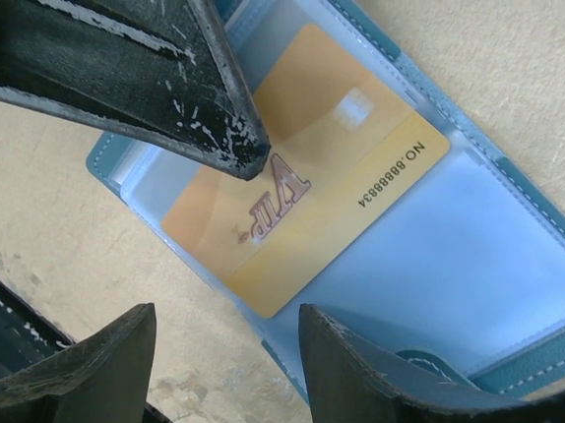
measured fingertip distance to the card holder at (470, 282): 8 centimetres
end effector tip to the gold card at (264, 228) distance: 3 centimetres
